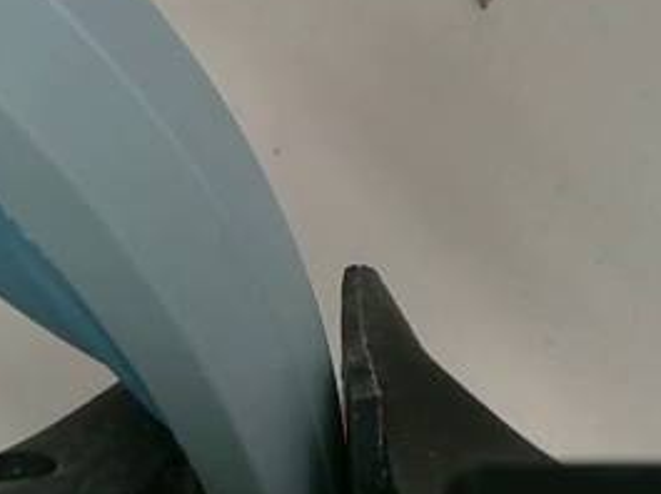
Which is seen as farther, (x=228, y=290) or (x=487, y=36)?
(x=487, y=36)

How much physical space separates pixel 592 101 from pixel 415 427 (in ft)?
1.426

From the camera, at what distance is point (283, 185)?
1.619ft

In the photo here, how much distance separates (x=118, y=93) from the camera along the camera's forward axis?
7.8 centimetres

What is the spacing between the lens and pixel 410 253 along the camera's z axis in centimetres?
47.6

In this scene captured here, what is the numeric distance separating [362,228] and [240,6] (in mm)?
147

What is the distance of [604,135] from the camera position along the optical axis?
48.5 centimetres

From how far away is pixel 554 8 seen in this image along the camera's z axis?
1.674 ft

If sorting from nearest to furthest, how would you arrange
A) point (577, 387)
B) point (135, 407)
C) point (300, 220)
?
point (135, 407), point (577, 387), point (300, 220)

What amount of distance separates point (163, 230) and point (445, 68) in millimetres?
444

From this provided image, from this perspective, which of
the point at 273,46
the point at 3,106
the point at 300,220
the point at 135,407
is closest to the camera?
the point at 3,106

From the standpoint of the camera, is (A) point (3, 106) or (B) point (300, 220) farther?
(B) point (300, 220)

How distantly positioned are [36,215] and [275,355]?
0.027 m

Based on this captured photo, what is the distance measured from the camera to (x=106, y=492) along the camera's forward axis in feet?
0.242

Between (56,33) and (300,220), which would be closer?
(56,33)

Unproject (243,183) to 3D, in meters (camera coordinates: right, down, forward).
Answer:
(-0.008, -0.006, 0.094)

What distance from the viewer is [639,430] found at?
0.438m

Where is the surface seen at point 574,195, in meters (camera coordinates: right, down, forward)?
(0.120, -0.025, 0.476)

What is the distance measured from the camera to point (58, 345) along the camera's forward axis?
479 millimetres

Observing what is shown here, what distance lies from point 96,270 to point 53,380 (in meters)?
0.420

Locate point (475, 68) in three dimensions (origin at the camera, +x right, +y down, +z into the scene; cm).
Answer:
(7.5, -9.3, 50.4)

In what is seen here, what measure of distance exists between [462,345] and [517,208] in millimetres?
74

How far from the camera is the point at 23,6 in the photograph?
0.073 meters
